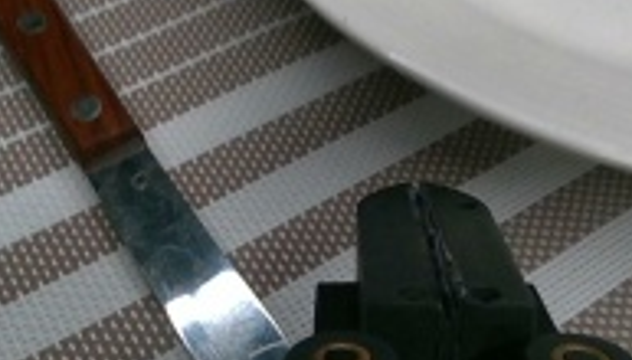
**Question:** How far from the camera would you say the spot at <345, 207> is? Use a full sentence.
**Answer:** The camera depth at the spot at <345, 207> is 14 cm.

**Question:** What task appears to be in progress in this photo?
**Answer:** Possibly handling tableware or a utensil

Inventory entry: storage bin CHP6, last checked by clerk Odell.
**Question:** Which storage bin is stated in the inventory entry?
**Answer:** CHP6

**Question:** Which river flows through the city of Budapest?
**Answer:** The Danube flows through Budapest.

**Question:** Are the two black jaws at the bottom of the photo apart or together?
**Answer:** Together

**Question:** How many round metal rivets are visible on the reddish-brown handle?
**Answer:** Two

